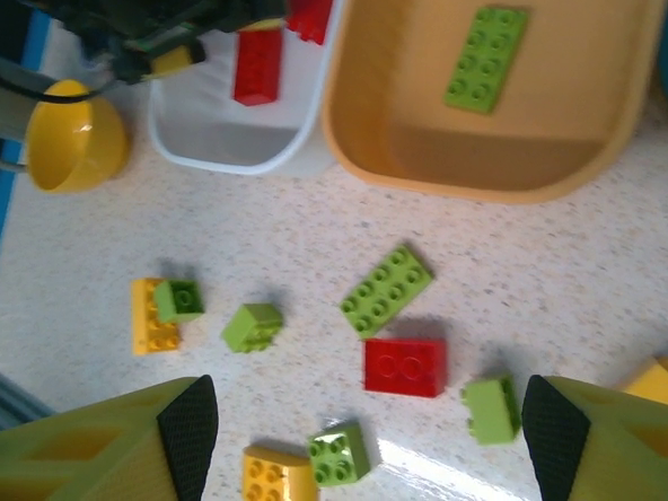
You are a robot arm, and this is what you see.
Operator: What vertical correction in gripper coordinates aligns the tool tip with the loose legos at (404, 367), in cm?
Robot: down by 11.6
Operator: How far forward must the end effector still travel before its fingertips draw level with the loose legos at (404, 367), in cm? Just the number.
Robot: 13.4
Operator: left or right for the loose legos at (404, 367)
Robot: right
